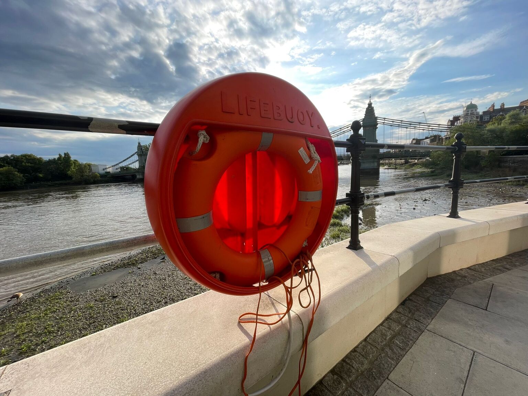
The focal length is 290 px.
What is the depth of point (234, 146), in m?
0.97
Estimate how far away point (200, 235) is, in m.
0.95
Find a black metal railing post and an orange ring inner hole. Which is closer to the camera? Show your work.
Black metal railing post: pixel (356, 185), depth ≈ 177.2 cm
Orange ring inner hole: pixel (255, 200), depth ≈ 117.9 cm
Comparison: 117.9 < 177.2
Closer to the camera: orange ring inner hole
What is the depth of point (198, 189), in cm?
93.0
